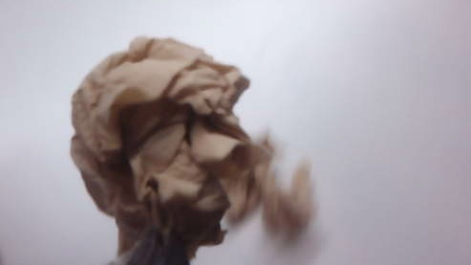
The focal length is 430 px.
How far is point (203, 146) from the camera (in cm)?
9.5
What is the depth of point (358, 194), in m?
0.36
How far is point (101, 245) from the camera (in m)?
0.32
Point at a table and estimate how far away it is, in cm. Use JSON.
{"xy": [352, 82], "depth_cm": 42.2}
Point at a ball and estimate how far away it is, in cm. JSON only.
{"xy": [160, 134], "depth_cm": 9.8}
